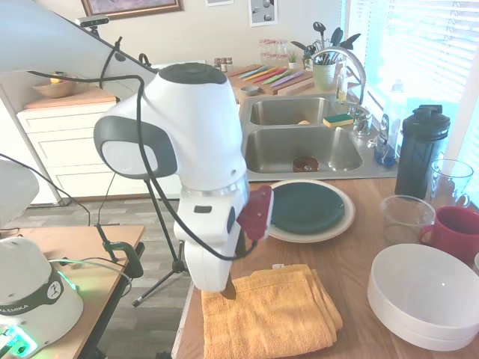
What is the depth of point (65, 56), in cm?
39.0
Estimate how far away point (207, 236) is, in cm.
33.0
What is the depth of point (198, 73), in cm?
30.0
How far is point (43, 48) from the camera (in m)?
0.36
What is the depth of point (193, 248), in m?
0.34
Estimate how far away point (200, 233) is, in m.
0.33
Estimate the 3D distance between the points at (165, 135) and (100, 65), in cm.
18.2
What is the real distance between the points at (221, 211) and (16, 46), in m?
0.30
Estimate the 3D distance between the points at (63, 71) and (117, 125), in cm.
17.2
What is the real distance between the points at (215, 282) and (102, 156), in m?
0.20
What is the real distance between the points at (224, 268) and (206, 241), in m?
0.06
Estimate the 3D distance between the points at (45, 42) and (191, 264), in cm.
32.6
